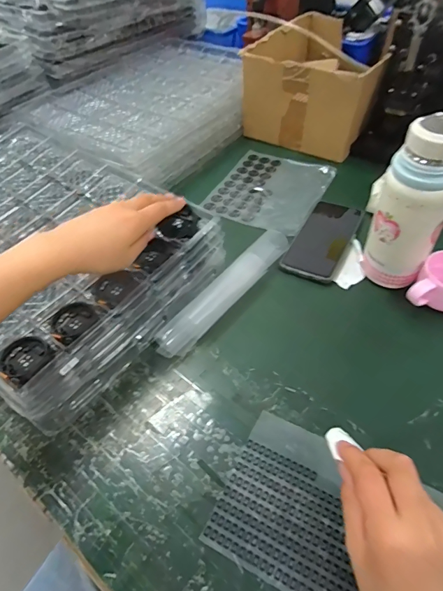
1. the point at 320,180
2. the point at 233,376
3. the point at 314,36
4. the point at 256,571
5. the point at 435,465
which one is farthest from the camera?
the point at 314,36

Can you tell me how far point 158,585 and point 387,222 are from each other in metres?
0.42

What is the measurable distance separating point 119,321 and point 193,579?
0.797ft

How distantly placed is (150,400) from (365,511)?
237 mm

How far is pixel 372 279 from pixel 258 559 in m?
0.34

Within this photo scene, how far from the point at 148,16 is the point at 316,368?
0.83 m

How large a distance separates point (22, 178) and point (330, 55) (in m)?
0.67

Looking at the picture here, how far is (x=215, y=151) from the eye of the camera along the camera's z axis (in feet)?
2.39

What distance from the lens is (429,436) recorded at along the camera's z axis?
0.38 meters

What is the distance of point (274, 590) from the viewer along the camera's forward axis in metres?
0.31

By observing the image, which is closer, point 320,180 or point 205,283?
point 205,283

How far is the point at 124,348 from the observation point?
0.43 m

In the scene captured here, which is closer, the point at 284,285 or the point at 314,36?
the point at 284,285

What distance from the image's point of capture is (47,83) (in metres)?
0.76

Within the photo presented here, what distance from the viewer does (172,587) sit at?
315mm

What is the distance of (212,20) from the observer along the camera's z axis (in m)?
1.03

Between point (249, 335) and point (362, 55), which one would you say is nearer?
point (249, 335)

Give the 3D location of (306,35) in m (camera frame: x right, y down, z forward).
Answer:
(0.176, -0.538, 0.808)

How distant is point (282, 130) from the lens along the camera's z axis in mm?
734

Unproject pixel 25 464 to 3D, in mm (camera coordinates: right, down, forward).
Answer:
(-193, 166, 383)

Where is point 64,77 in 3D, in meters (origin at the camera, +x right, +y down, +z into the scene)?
(-0.309, -0.429, 0.768)

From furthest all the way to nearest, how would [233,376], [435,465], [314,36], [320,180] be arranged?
[314,36] → [320,180] → [233,376] → [435,465]

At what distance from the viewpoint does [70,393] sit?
15.66 inches
